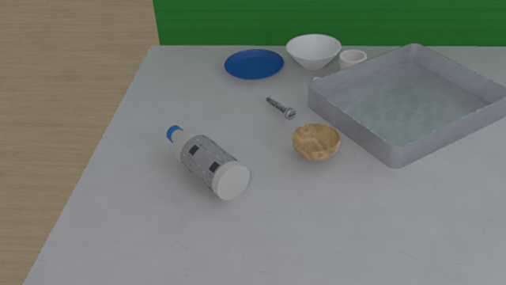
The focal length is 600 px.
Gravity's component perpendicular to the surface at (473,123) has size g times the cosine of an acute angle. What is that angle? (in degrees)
90
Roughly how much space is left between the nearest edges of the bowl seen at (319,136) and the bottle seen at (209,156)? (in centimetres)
10
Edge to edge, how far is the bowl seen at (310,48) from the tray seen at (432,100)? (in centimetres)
6
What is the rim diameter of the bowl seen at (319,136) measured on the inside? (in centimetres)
8
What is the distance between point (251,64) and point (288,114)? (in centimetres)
24
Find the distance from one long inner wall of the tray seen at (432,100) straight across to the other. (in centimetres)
25
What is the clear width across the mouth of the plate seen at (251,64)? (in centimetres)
13
